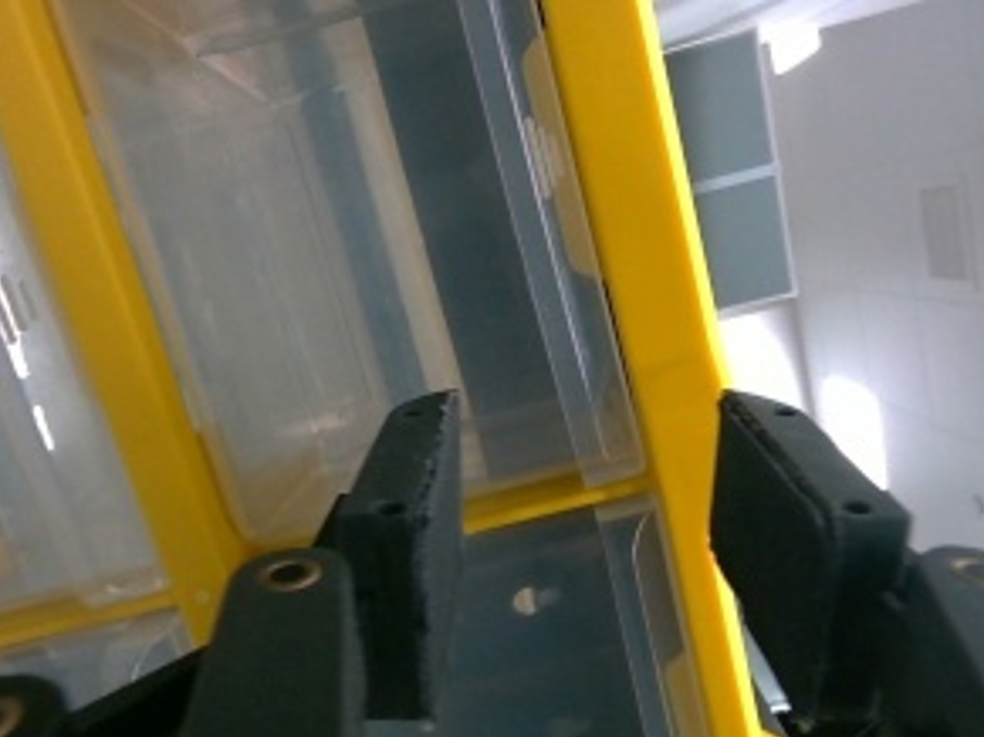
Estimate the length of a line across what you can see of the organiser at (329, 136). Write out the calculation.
True size: about 8.0 cm
Edge pixels: (147, 285), (575, 183)
Size in the image = sqrt((575 - 147)^2 + (285 - 183)^2) = 440 px
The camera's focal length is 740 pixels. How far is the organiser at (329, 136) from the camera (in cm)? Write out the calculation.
Depth = focal length * true size / size in the image = 740 * 8.0 / 440 = 13.5 cm
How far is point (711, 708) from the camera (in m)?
0.140
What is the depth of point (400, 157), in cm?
13.0
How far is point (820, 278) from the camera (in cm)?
277.1
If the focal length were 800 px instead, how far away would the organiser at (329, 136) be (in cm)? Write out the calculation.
Depth = focal length * true size / size in the image = 800 * 8.0 / 440 = 14.5 cm
